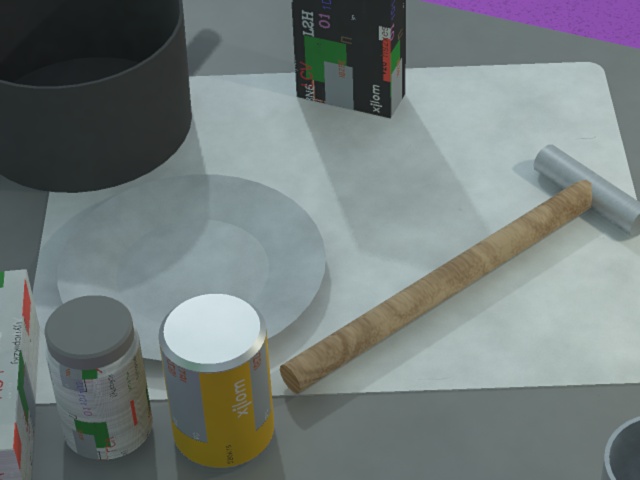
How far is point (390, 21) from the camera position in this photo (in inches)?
51.67

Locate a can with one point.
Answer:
(217,379)

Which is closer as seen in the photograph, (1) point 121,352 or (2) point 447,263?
(1) point 121,352

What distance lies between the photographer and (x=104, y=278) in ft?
4.056

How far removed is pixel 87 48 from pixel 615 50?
49.9 cm

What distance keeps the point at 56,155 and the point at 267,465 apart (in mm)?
355

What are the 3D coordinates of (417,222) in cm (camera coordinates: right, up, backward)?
(8.1, 1.5, -128.4)

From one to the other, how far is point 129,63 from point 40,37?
0.282 ft

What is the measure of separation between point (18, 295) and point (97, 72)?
0.361 m

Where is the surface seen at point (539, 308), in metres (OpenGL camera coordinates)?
(0.172, -0.054, -1.206)

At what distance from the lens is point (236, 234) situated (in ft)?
4.180

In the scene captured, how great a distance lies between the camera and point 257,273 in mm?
1240

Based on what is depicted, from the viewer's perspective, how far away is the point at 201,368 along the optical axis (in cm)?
102.6

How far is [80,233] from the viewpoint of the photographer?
1267 millimetres

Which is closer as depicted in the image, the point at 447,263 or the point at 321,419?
the point at 321,419

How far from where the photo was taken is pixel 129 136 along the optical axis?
1.301 m

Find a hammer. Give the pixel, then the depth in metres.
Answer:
(470, 265), 1.211 metres

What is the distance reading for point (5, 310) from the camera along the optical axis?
1132 mm

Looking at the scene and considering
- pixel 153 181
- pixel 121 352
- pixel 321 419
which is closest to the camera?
pixel 121 352
